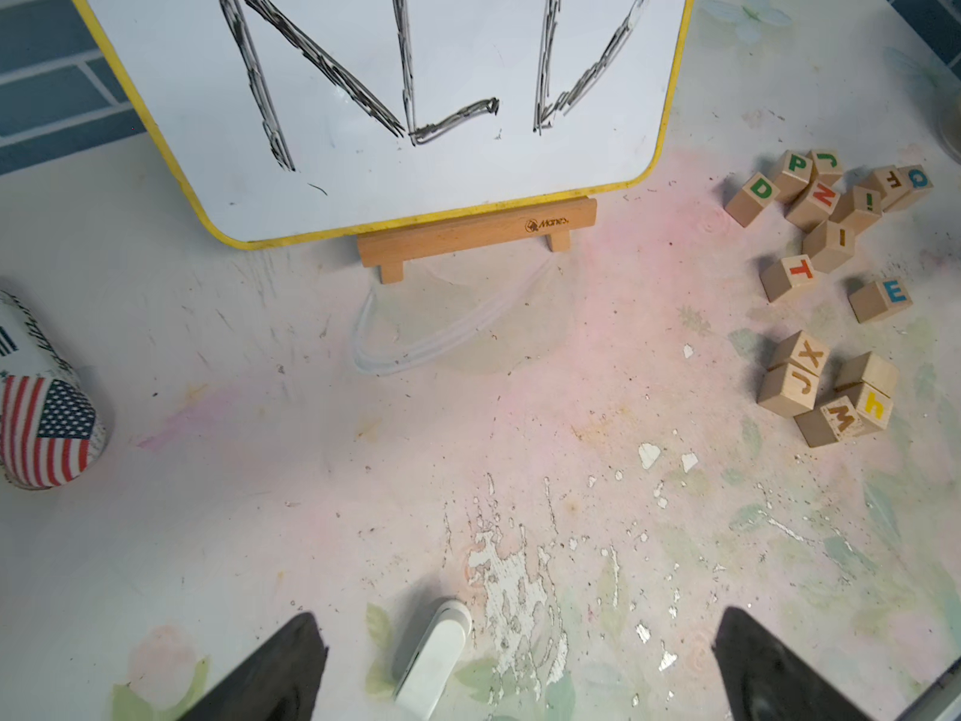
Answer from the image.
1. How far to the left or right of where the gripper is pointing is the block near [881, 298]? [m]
Roughly 0.333 m right for the block near [881, 298].
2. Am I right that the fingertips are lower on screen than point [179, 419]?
Yes.
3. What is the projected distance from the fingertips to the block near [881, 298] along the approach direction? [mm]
About 300 mm, forward only.
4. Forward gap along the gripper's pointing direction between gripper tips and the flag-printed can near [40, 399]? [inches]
The flag-printed can near [40, 399]: 6.8 in.
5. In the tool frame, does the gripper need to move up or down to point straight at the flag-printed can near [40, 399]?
In the gripper's own frame, the vertical direction toward the flag-printed can near [40, 399] is down.
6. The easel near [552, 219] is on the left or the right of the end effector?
The easel near [552, 219]? right.
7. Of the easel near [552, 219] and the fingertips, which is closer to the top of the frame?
The easel near [552, 219] is nearer the top of the frame than the fingertips.
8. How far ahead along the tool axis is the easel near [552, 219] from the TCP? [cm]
The easel near [552, 219]: 28.3 cm.
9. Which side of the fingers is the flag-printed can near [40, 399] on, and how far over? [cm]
Roughly 31.7 cm left for the flag-printed can near [40, 399].
